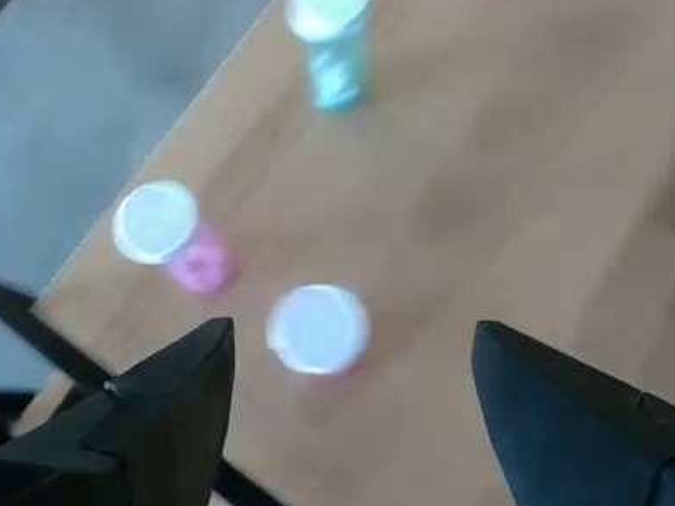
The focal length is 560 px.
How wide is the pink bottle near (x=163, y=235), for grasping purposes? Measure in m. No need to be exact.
0.02 metres
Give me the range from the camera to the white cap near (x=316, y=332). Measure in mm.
165 millimetres
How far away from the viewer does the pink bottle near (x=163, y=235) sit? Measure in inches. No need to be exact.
7 inches
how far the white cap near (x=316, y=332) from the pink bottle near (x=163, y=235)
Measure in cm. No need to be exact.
6 centimetres
